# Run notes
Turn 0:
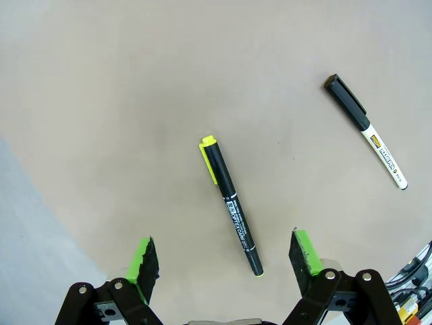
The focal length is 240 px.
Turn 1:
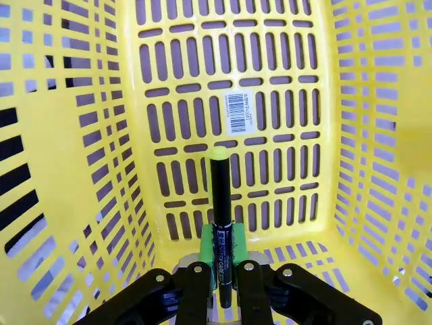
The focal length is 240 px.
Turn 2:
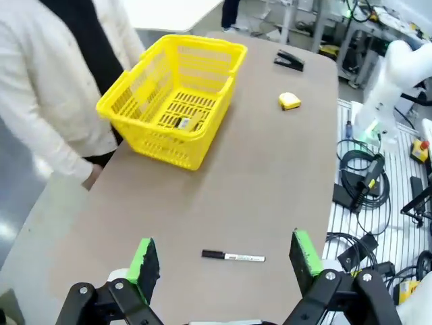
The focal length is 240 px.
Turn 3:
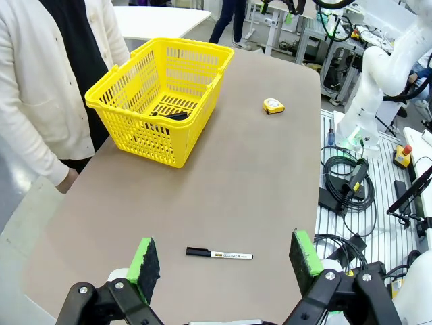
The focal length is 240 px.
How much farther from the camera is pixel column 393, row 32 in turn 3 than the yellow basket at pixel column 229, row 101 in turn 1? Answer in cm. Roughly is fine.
138 centimetres
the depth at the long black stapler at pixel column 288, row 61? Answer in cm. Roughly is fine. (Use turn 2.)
86 centimetres
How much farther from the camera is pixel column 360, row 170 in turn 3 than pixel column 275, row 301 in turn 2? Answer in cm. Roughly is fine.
33 centimetres
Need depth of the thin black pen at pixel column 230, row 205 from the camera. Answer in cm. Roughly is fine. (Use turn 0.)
19 centimetres
